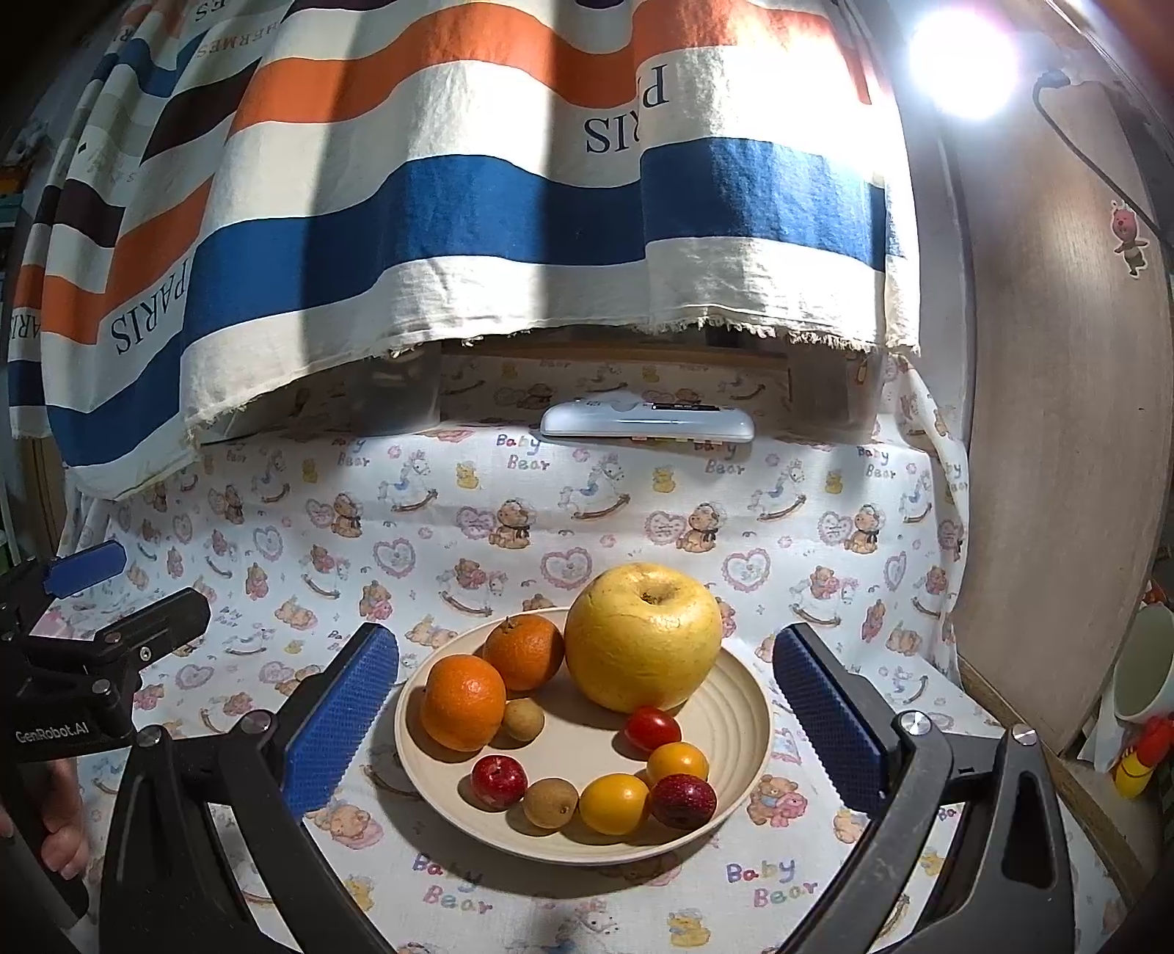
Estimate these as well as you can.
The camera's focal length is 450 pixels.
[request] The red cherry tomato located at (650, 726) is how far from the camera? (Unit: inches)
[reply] 7.9
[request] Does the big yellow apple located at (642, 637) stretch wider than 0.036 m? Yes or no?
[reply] Yes
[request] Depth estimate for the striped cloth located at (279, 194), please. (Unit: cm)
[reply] 18.2
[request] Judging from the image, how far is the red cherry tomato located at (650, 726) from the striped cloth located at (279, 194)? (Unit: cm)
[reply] 37.5
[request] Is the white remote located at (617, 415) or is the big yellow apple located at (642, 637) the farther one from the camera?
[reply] white remote
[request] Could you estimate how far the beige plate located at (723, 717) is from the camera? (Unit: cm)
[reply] 22.3
